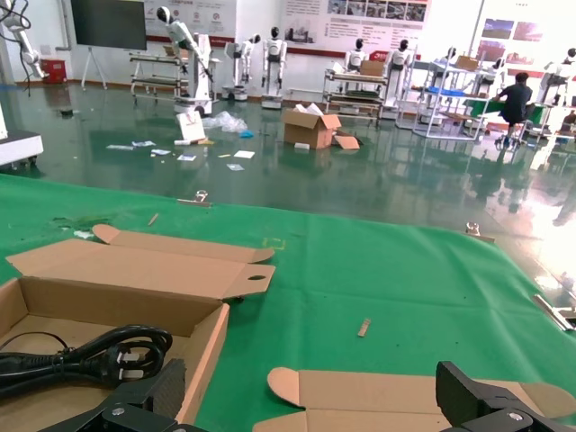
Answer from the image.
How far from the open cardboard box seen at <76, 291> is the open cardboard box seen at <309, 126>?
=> About 151.7 inches
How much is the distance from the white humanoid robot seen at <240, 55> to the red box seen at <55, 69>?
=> About 117.7 inches
